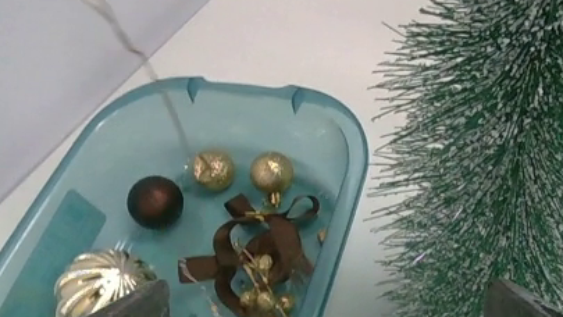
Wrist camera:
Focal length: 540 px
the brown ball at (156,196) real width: 1.8 inches
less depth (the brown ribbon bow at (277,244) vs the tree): The tree
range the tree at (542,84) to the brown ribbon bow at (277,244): 11.5 inches
